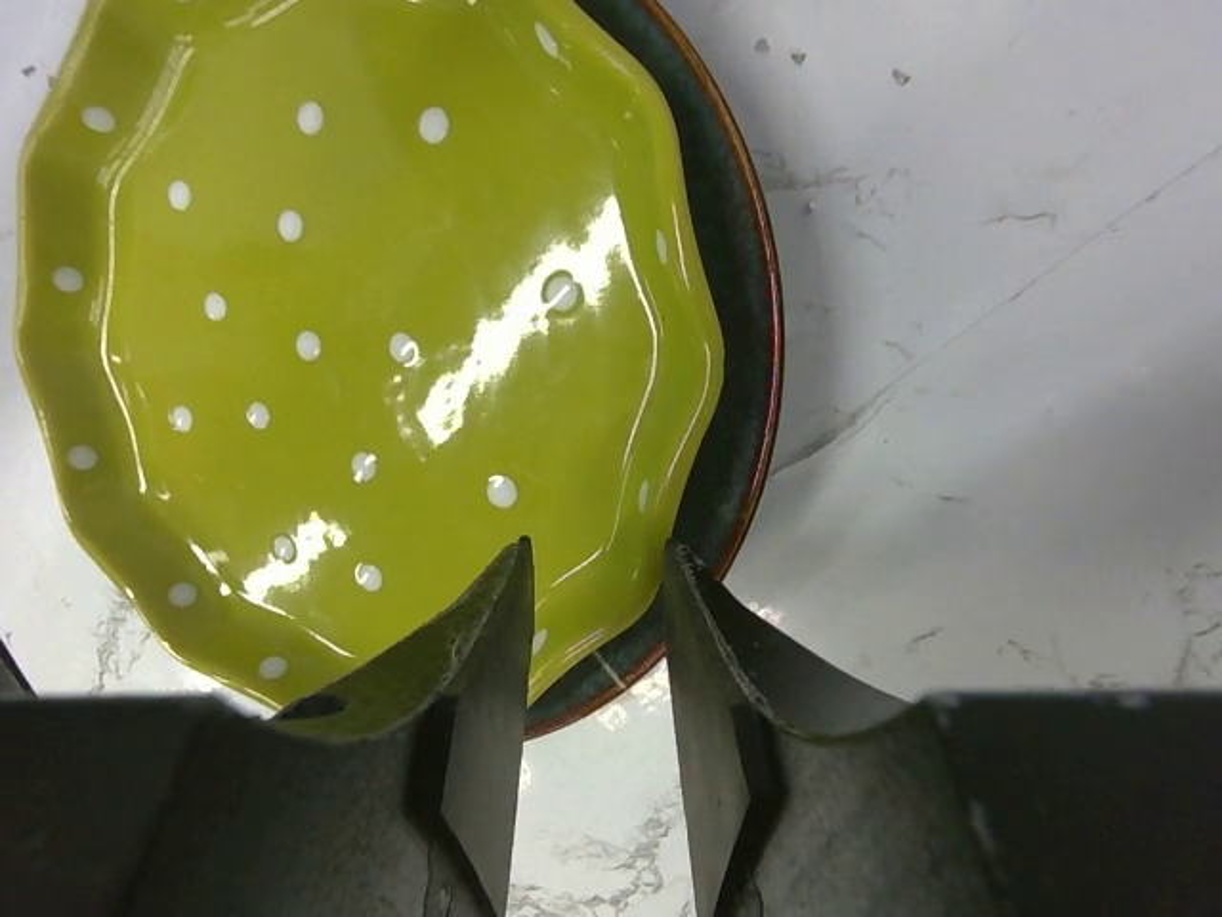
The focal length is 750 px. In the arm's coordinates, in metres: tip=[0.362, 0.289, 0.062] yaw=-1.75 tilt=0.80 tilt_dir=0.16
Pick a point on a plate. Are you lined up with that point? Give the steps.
Plate: at (367, 319)
Spot straight below the gripper: (620, 547)
Gap right in the picture ≈ -0.067 m
Gap up in the picture ≈ 0.052 m
Picture right, in the arm's axes = (cos(yaw), sin(yaw)) = (cos(-1.75), sin(-1.75)) = (-0.178, -0.984)
Picture up, in the arm's axes = (-sin(yaw), cos(yaw)) = (0.984, -0.178)
Move = gap right × picture right + gap up × picture up = -0.067 × (-0.178, -0.984) + 0.052 × (0.984, -0.178) = (0.063, 0.057) m
Target = tip + move = (0.362, 0.289) + (0.063, 0.057) = (0.425, 0.346) m
Length of the move = √(0.063² + 0.057²) = 0.085 m
Lined up (within 0.02 m)? 0.085 ≥ 0.02, so no
